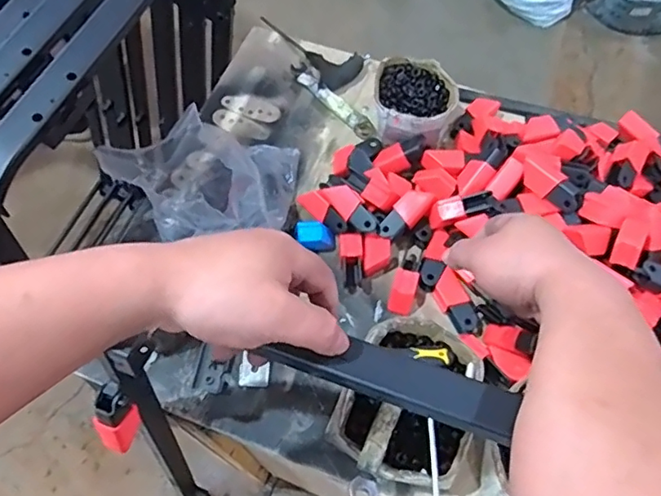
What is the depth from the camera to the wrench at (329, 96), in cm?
86.8
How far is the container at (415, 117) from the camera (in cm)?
82.1
